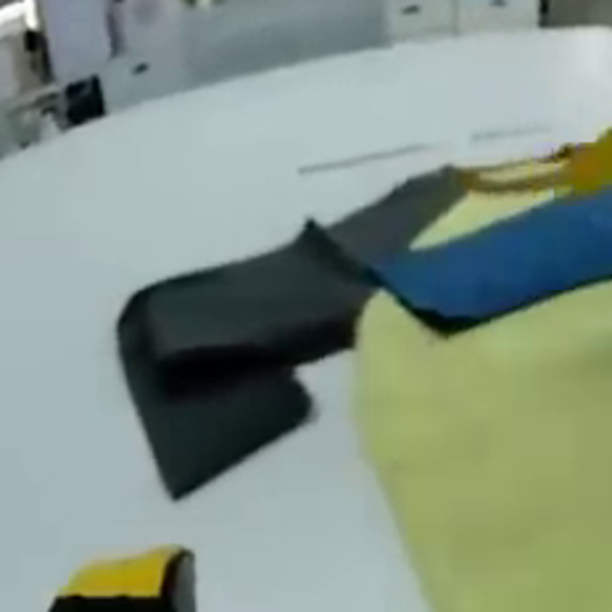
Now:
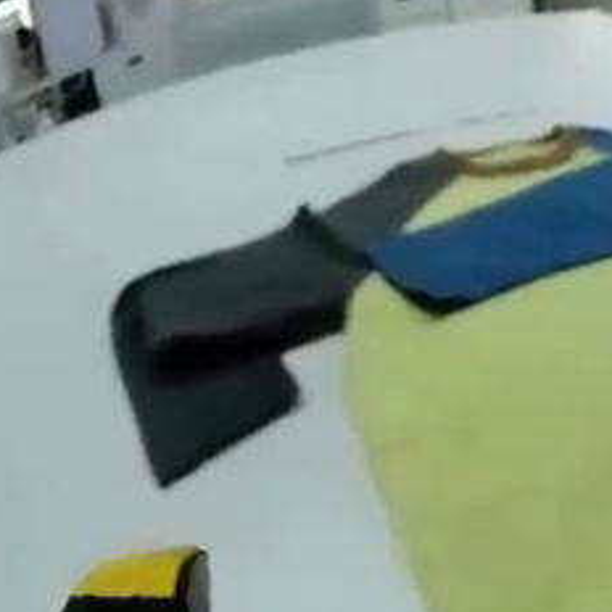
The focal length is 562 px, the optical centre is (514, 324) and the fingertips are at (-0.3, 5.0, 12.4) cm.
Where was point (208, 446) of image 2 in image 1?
[219, 460]
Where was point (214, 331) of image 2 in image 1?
[223, 344]
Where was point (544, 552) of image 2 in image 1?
[557, 571]
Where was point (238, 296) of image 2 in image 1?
[247, 310]
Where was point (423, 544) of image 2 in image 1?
[434, 561]
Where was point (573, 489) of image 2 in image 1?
[585, 508]
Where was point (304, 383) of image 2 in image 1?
[315, 399]
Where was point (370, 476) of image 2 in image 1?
[381, 493]
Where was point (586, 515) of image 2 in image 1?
[598, 535]
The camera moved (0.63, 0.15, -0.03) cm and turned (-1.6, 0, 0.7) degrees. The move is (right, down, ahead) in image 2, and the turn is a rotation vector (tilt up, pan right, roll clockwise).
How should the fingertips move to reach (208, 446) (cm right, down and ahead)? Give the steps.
Match in image 1: (219, 460)
Lens distortion: too large to triangulate
Depth by eye ~ 24.8 cm
Right of the camera ~ -15.4 cm
Down from the camera ~ 6.2 cm
From the fingertips = (right, down, depth) - fingertips = (-15.4, 6.2, 24.8) - (-0.3, 5.0, 12.4) = (-15.1, 1.2, 12.4) cm
Between the fingers? no
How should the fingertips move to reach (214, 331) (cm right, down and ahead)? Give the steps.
Match in image 1: (223, 344)
Lens distortion: too large to triangulate
Depth by eye ~ 28.5 cm
Right of the camera ~ -16.9 cm
Down from the camera ~ 0.4 cm
From the fingertips = (right, down, depth) - fingertips = (-16.9, 0.4, 28.5) - (-0.3, 5.0, 12.4) = (-16.6, -4.6, 16.1) cm
Between the fingers? no
